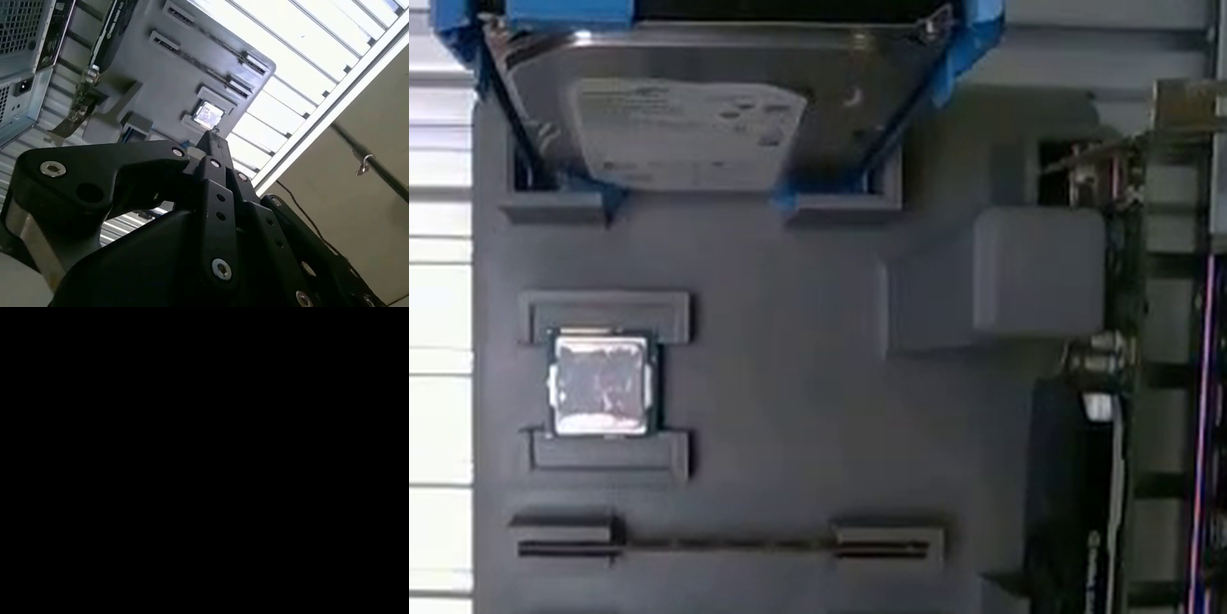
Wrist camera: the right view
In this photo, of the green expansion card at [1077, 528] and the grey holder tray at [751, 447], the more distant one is the grey holder tray.
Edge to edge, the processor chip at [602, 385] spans 4 centimetres.
